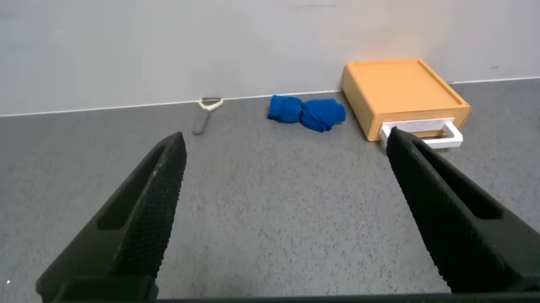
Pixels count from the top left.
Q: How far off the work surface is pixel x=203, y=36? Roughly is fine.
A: Roughly 164 mm.
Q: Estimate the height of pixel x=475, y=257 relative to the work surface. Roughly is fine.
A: Roughly 336 mm.
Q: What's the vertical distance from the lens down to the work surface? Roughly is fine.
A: Roughly 406 mm.
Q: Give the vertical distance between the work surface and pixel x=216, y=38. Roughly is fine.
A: Roughly 157 mm.
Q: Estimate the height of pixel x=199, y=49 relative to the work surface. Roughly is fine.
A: Roughly 136 mm.
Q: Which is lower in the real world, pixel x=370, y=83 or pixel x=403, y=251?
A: Pixel x=403, y=251.
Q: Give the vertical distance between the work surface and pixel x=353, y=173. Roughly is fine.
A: Roughly 0 mm.
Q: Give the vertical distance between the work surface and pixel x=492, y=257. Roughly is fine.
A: Roughly 341 mm.
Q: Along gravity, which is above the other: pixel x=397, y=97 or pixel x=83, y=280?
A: Pixel x=83, y=280.
